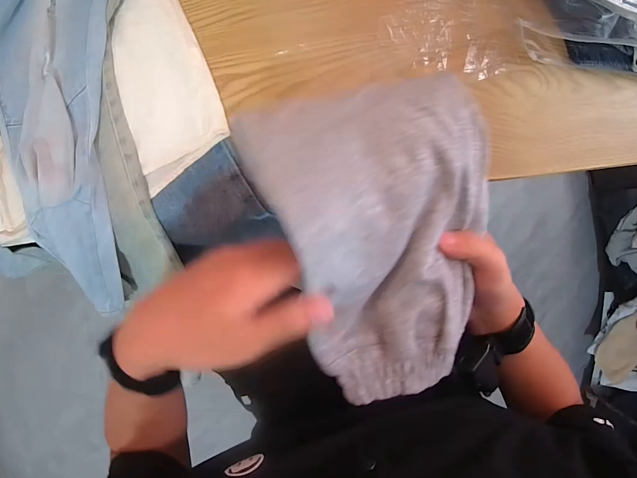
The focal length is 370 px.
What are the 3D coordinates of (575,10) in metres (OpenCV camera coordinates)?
(0.298, -0.238, 0.280)

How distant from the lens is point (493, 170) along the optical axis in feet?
1.097

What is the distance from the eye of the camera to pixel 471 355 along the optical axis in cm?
30.4

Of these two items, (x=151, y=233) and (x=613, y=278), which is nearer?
(x=151, y=233)

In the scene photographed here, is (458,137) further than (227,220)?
No

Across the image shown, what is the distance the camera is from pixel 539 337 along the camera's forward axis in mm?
326

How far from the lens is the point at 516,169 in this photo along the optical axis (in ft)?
1.112

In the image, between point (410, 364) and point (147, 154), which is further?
point (147, 154)

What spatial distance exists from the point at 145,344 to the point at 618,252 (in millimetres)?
1305

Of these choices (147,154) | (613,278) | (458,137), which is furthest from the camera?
(613,278)

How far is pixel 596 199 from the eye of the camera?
1.020m

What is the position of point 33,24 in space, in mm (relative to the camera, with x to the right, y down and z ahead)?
(-334, -245, 285)

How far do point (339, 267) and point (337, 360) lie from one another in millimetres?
73

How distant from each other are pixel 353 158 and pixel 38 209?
0.318 meters

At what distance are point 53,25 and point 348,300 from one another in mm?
442

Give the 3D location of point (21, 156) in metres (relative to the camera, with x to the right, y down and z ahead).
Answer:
(-0.312, -0.078, 0.292)

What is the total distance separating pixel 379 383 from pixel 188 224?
0.745 ft

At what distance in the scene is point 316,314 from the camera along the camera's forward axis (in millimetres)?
215

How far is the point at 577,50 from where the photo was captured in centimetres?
30.7

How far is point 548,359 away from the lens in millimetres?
320

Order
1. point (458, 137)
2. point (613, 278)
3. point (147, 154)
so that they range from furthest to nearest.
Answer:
point (613, 278), point (147, 154), point (458, 137)

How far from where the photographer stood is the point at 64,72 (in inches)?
11.91

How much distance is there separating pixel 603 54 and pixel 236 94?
1.447ft
